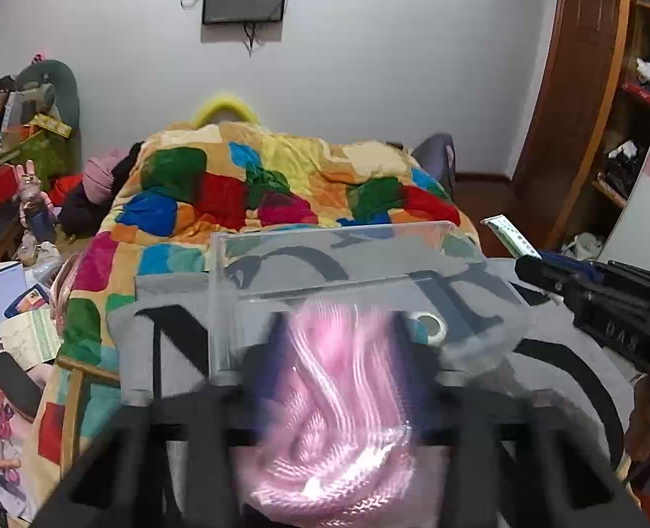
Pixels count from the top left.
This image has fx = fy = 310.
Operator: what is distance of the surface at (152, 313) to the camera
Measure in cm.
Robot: ~27.3 centimeters
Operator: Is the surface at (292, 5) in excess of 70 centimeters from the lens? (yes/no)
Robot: yes
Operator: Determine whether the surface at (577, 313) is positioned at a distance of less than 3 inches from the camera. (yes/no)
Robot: no
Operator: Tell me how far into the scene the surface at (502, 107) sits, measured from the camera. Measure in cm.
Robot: ~175.9 centimeters
